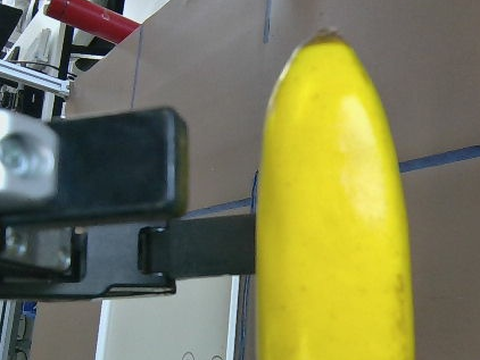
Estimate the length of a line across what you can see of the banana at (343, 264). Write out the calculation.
True size: about 3.5 cm
Opposite edges: (257, 266), (409, 264)
Size in the image = sqrt((409 - 257)^2 + (266 - 264)^2) = 152 px
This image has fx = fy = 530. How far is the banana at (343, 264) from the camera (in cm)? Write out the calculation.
Depth = focal length * true size / size in the image = 530 * 3.5 / 152 = 12.2 cm
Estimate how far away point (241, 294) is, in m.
0.61
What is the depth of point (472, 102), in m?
0.42
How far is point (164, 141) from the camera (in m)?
0.10
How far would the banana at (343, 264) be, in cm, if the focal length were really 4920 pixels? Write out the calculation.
Depth = focal length * true size / size in the image = 4920 * 3.5 / 152 = 113.3 cm
